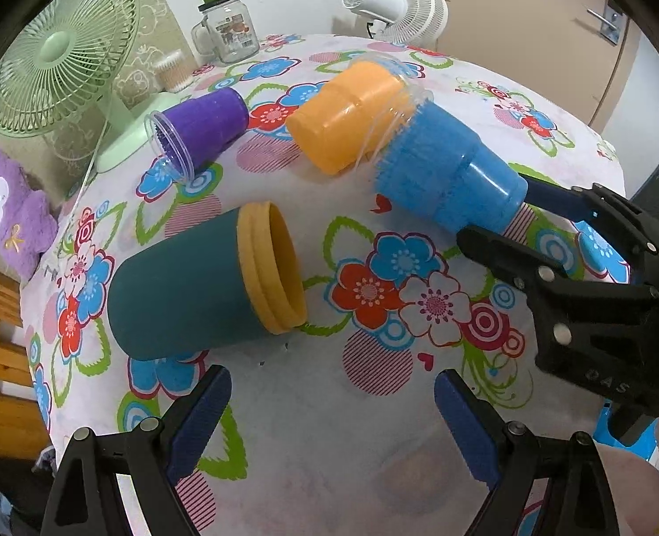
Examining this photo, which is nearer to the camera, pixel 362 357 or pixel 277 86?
pixel 362 357

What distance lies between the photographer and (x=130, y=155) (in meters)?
0.279

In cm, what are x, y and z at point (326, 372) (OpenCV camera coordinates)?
(-0.2, 5.5, 13.4)

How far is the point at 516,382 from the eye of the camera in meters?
0.115

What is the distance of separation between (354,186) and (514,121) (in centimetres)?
20.5

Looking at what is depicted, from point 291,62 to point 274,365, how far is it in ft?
1.302

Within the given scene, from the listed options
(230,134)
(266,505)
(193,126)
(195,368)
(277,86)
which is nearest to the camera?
(266,505)

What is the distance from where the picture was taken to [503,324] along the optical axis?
13.0cm

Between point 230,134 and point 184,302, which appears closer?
point 184,302

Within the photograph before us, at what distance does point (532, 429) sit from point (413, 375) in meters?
0.085

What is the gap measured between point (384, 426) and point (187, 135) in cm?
23.8

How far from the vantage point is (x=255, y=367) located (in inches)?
5.53

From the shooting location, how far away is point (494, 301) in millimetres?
137

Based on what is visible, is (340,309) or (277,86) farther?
(277,86)

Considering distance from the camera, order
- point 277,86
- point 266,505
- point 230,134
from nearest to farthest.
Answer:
point 266,505 < point 230,134 < point 277,86

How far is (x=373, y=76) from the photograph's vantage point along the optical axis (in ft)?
0.465

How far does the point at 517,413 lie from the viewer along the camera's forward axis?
10.7 cm

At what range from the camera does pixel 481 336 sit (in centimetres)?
13.0

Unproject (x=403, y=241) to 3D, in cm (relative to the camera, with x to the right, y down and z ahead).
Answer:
(4.5, -1.7, 16.1)

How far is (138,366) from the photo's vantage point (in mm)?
150

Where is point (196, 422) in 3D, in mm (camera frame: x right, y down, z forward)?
(-47, 52, 75)

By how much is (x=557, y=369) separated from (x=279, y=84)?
0.368m

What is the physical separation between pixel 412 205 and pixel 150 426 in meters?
0.150
